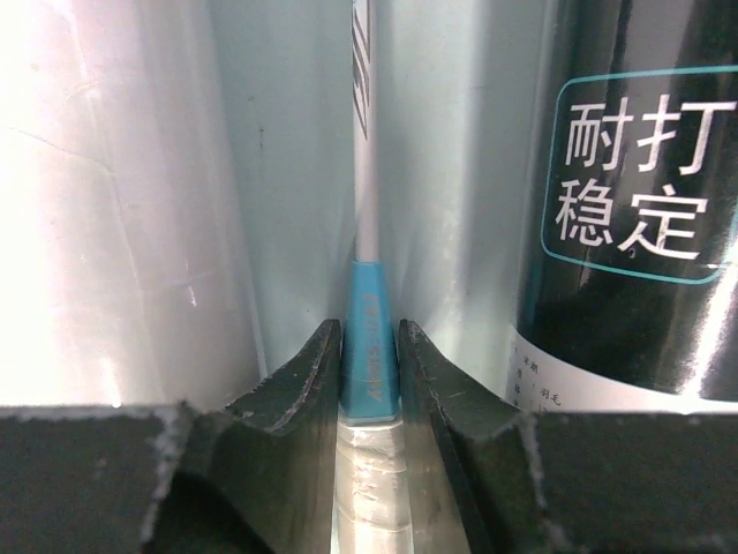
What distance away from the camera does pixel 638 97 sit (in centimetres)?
7.4

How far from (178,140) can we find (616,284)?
5.11 inches

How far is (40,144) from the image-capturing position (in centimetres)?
14.4

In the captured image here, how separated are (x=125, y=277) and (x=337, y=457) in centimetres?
9.2

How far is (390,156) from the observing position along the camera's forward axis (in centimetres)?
13.6

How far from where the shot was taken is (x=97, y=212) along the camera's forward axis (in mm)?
148

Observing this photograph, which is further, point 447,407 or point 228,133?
point 228,133

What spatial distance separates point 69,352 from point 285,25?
13.3 cm

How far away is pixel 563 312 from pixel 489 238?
0.053 m

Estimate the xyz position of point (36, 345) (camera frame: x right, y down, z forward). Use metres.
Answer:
(-0.121, 0.024, 0.160)

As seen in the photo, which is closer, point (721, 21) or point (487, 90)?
point (721, 21)

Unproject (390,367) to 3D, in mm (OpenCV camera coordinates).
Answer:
(5, 26, 137)

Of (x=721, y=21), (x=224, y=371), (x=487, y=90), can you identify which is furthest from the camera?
(x=224, y=371)

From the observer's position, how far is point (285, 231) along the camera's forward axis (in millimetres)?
144

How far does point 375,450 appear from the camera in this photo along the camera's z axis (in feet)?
0.458

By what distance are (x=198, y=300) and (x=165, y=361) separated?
0.086ft

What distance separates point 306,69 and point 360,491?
0.426 feet

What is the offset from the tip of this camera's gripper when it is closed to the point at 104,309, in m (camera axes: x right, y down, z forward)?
(-0.091, -0.007, 0.004)

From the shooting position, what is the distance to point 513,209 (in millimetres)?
137

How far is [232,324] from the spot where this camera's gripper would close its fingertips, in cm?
4.8

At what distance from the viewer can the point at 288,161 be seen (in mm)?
138

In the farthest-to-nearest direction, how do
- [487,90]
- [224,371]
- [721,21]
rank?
[224,371], [487,90], [721,21]

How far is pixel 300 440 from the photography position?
6.9 cm

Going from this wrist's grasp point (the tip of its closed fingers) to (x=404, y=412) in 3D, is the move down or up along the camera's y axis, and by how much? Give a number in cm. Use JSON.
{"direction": "down", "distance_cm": 2.1}

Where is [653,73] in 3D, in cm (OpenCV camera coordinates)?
(4.5, -3.3, 7.2)

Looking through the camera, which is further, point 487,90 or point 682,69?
point 487,90

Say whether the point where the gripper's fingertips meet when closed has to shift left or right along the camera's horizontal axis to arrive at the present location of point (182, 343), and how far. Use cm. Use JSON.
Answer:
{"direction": "left", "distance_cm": 6.5}
